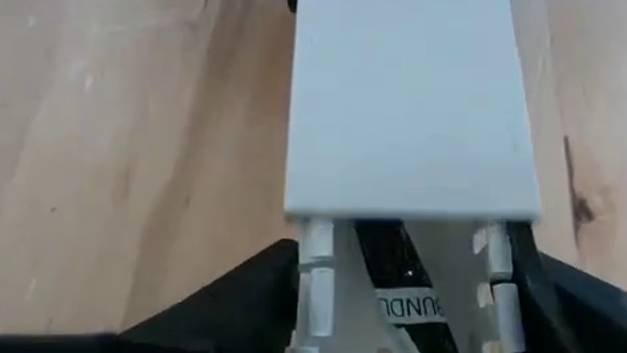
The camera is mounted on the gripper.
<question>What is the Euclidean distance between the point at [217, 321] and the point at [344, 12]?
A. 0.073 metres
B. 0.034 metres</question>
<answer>A</answer>
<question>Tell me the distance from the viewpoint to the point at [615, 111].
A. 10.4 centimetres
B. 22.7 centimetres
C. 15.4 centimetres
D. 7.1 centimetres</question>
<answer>C</answer>
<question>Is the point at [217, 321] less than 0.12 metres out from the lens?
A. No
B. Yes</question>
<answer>B</answer>
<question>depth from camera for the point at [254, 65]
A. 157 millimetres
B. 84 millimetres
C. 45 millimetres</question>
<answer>A</answer>
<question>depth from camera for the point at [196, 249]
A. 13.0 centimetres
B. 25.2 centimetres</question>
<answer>A</answer>
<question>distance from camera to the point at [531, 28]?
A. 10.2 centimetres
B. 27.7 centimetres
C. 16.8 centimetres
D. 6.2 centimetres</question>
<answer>C</answer>
